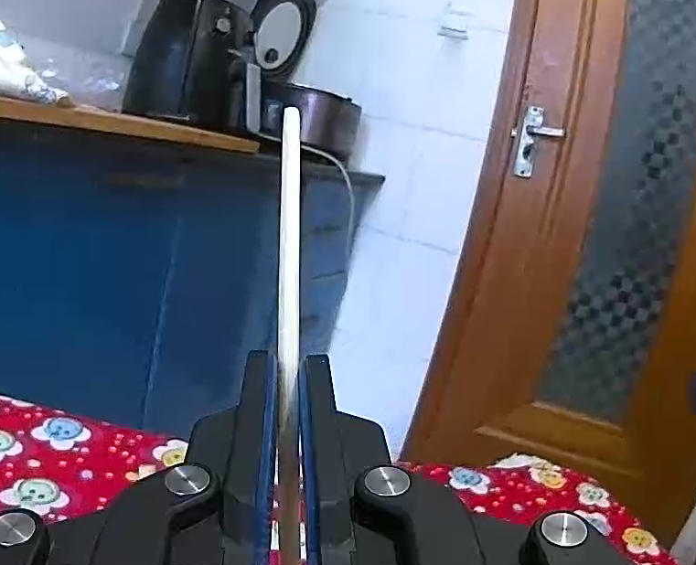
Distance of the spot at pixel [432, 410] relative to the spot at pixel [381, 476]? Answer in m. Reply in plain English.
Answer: Roughly 1.460 meters.
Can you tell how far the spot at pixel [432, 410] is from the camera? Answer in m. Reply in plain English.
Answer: Somewhere near 1.491 meters.
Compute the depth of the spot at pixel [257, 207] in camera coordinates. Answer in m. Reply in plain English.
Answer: Looks like 1.013 meters.
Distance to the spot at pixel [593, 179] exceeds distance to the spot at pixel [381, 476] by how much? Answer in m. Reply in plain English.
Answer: Roughly 1.199 meters.
